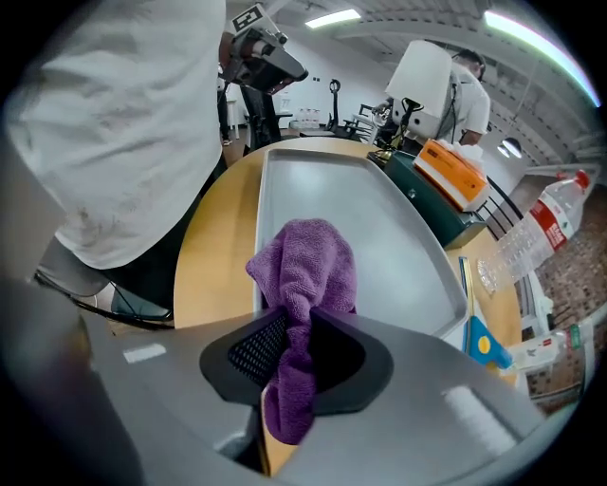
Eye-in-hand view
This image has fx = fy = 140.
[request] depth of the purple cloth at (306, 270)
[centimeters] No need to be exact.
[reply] 11
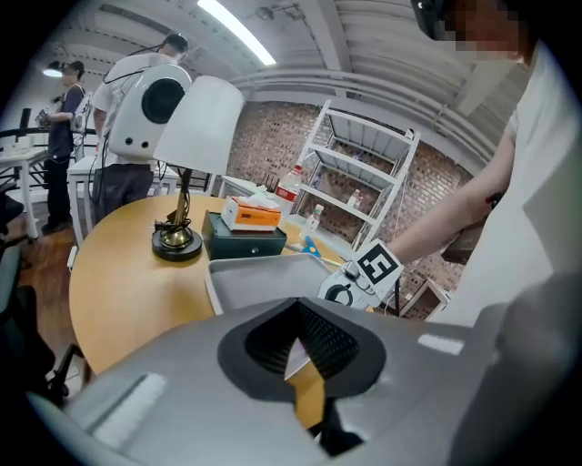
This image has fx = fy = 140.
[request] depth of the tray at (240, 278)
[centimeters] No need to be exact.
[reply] 30
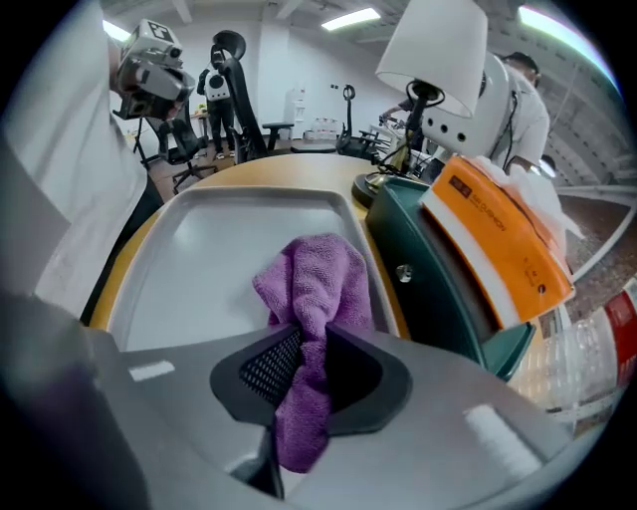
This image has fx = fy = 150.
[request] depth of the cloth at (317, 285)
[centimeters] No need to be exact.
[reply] 11
